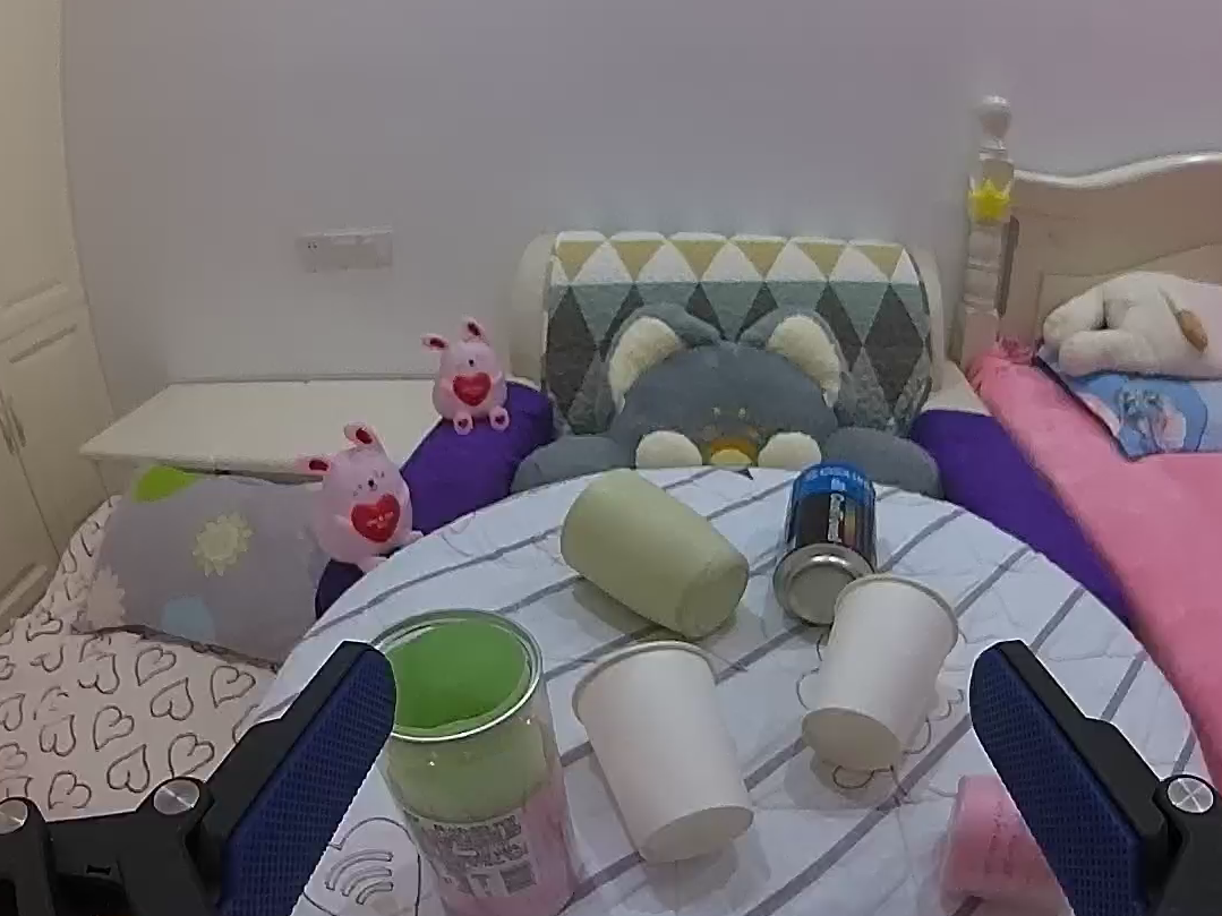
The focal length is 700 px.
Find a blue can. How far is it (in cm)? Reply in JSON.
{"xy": [835, 501], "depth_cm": 44.8}
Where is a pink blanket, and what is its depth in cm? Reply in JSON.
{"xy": [1205, 537], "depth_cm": 72.4}
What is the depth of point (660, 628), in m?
0.427
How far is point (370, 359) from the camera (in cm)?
144.2
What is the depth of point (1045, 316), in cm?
124.6
